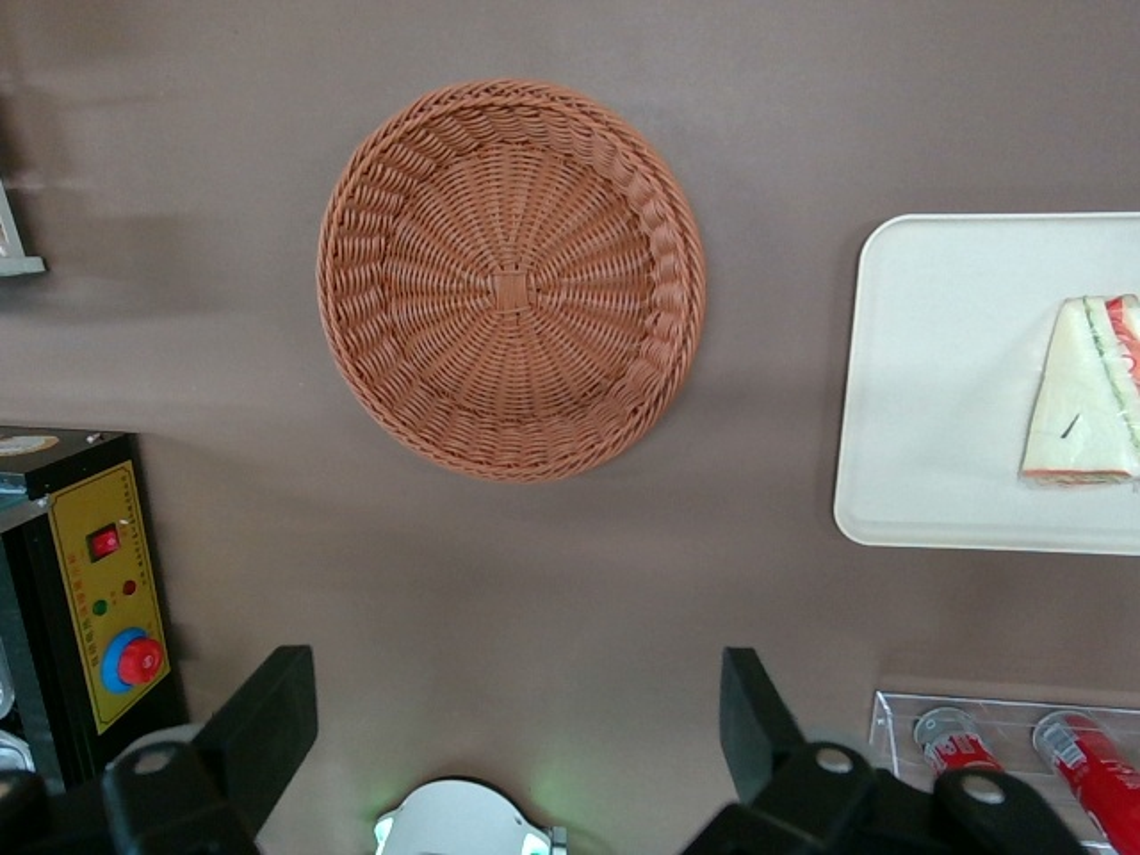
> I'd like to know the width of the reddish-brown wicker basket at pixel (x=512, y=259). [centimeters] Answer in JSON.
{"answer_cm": 28.7}
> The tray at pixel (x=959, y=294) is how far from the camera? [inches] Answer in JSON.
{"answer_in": 20.5}
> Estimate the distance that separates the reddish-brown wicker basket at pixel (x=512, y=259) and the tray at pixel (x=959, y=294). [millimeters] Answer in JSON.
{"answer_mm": 343}
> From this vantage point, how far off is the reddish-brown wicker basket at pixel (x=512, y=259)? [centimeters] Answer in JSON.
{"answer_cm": 54.0}
